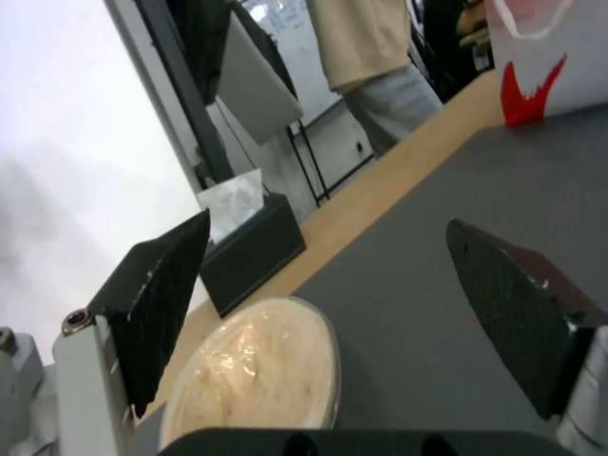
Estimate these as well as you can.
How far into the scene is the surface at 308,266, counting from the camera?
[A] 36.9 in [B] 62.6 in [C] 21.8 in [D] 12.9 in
[C]
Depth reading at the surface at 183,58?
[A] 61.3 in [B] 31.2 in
[B]
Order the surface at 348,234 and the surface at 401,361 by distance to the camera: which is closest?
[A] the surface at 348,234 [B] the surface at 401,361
[B]
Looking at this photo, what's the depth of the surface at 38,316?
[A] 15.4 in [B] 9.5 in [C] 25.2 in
[C]
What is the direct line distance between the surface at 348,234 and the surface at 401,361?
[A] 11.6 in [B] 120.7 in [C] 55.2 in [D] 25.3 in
[A]
